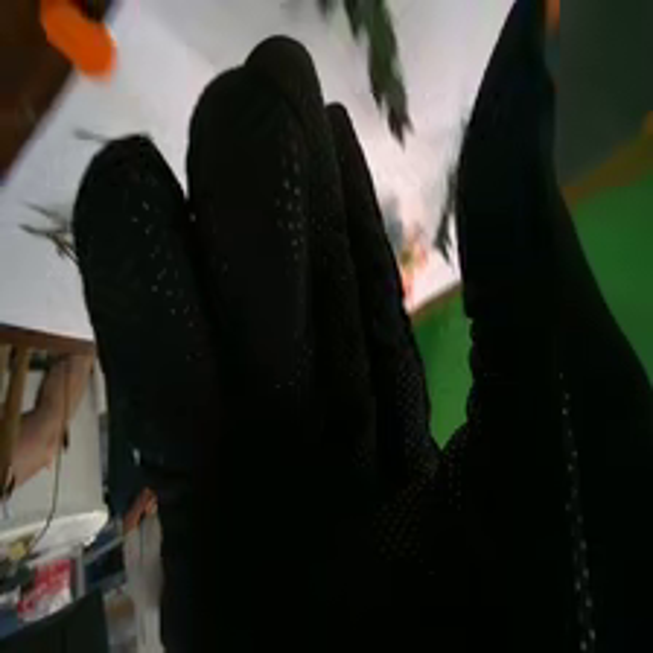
**Compute the depth of the point at 173,48 in camera coordinates. Round it. Spell it out.**
thirteen centimetres

**Is the point at 593,153 nearer to the point the photo was taken from than the point at 45,205? Return a boolean.**
false

**Please tell me the depth of the blurred orange-pink flower at 412,260 as seen from the camera. Round it. Spell it out.**
thirty-five centimetres

**The dark green leafy sprigs at 383,65 — depth? Round it. Spell it out.**
seventeen centimetres

**The point at 432,77 vs the point at 51,27: how much deeper into the scene is the first? Round it. Spell it out.**
eight centimetres

**How far is the point at 51,27 located from the blurred orange-pink flower at 412,260? Round it. Spell it out.**
thirty centimetres

